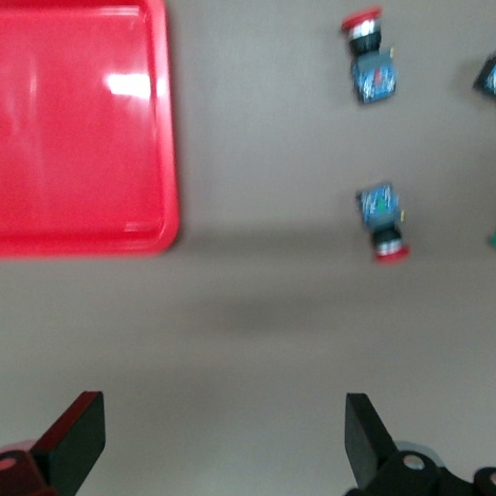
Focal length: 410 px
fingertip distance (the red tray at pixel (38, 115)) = 378 mm
